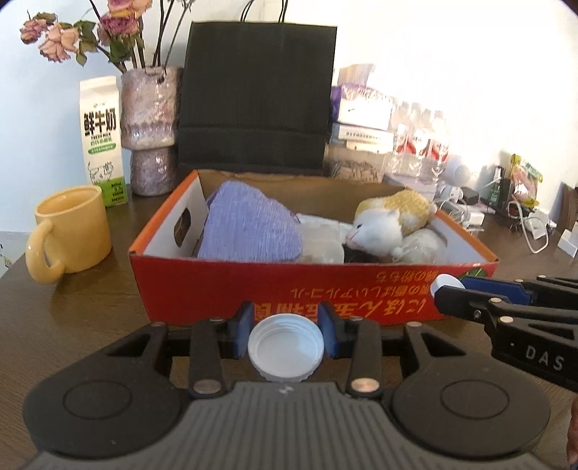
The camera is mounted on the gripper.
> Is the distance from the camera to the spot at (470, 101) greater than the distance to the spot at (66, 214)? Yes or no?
yes
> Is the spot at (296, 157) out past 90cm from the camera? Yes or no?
no
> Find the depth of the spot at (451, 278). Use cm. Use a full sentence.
The photo places the spot at (451, 278) at a depth of 16.9cm.
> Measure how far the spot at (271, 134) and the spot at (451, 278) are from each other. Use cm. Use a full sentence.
The spot at (451, 278) lies at a distance from the spot at (271, 134) of about 36.4cm.
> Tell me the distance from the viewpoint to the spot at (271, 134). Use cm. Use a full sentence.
The distance from the camera to the spot at (271, 134) is 43.1cm.
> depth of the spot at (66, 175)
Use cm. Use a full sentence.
The distance between the camera and the spot at (66, 175) comes out to 50.6cm.
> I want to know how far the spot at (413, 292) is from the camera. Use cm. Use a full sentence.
The estimated depth of the spot at (413, 292) from the camera is 20.5cm.
